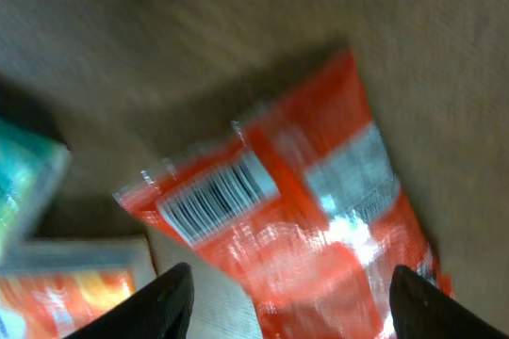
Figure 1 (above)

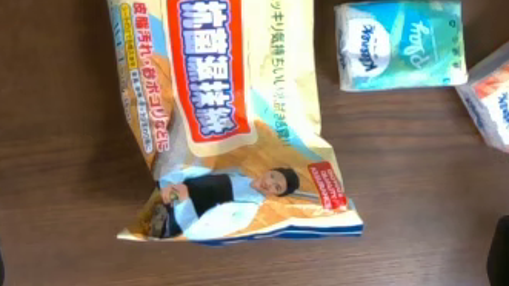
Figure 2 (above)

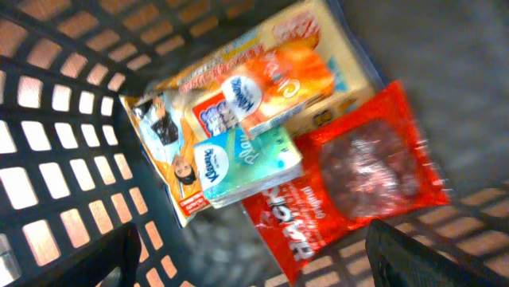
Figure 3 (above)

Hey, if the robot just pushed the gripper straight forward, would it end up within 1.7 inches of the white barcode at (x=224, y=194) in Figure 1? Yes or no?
Yes
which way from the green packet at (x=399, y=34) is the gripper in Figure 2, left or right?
Left
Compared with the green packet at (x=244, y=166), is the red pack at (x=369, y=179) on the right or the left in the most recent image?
Right
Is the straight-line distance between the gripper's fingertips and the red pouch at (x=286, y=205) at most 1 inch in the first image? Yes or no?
No
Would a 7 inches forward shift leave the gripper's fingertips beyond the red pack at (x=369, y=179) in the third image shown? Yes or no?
Yes
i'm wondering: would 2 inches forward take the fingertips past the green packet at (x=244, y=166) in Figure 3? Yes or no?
No
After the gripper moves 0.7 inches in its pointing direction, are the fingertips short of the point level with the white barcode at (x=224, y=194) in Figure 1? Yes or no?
Yes
